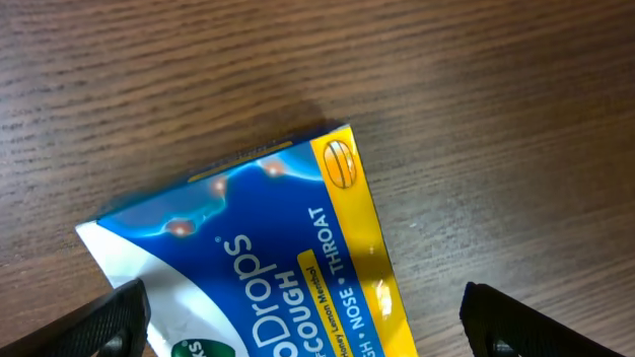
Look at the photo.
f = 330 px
camera to the point at (248, 283) distance pls
Measure in m. Tell me briefly.
Answer: From the viewpoint of this photo, the point at (248, 283) is 0.098 meters away.
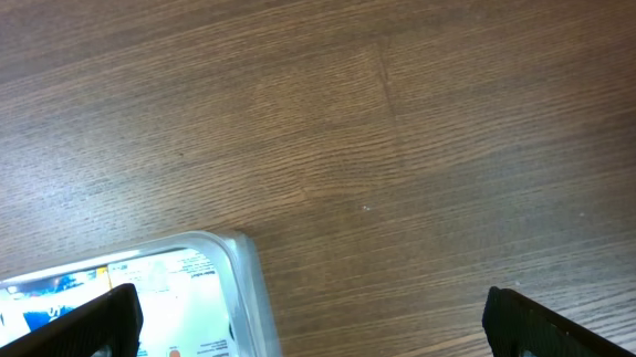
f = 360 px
camera to the point at (98, 87) distance pls
Measure in m. Tell me briefly.
Answer: From the viewpoint of this photo, the point at (98, 87) is 0.268 meters away.
